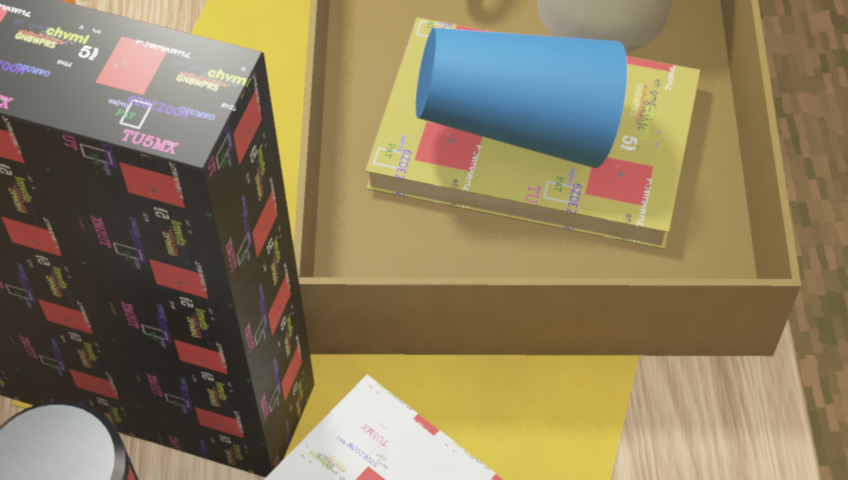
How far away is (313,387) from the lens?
2.651ft

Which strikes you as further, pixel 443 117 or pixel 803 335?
pixel 803 335

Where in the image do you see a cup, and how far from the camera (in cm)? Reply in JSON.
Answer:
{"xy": [526, 90], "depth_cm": 80.2}

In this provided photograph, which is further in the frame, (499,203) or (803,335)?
(803,335)

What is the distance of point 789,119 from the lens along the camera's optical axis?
1707 mm

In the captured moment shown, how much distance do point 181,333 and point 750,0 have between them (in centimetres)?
40.0

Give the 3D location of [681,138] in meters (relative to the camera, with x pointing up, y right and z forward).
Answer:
(0.060, 0.151, 0.872)

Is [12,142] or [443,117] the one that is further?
[443,117]

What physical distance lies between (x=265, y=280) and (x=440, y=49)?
20.2cm

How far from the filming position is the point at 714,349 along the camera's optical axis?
0.81 meters

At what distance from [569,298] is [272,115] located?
22.6cm

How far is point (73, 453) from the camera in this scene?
65.7 cm

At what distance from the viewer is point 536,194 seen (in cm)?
85.1

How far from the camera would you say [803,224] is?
1.63 m

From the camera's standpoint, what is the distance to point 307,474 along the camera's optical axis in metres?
0.74

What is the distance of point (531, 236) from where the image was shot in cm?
85.8

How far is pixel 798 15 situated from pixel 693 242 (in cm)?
102.2

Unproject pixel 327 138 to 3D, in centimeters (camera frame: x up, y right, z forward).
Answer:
(6.1, -5.8, 89.7)
